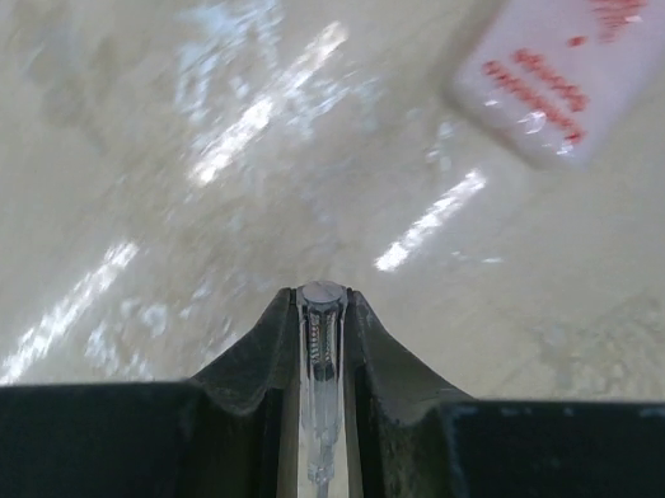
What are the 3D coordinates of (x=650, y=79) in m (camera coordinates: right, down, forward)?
(0.155, -0.083, 0.241)

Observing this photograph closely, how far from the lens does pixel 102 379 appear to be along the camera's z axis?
250 mm

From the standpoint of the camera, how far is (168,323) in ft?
0.81

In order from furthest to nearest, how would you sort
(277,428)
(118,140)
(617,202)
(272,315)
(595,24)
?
(617,202) > (118,140) > (595,24) > (272,315) > (277,428)

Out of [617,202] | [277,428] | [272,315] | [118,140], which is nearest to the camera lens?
[277,428]

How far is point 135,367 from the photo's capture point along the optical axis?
250 millimetres

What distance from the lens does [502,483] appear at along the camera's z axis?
3.1 centimetres

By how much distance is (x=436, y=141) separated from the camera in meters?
0.24

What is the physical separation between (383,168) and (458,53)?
6.3cm

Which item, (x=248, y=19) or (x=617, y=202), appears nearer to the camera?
(x=248, y=19)

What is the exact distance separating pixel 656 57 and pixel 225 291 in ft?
0.72

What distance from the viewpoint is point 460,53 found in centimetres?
23.2

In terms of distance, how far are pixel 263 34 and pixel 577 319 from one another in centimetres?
21.2

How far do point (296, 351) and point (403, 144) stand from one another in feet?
0.52

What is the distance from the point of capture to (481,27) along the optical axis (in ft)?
0.76

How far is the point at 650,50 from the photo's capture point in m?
0.21

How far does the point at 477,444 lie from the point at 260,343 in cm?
7.3

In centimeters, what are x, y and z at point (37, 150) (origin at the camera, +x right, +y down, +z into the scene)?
(-13.6, -4.6, 22.7)

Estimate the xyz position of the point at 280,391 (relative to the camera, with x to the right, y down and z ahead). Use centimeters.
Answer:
(-0.8, 2.2, 7.8)

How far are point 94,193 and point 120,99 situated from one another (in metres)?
0.04

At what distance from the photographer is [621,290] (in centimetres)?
26.1

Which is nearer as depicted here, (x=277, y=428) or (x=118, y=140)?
(x=277, y=428)

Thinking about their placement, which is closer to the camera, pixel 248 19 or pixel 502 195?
pixel 248 19
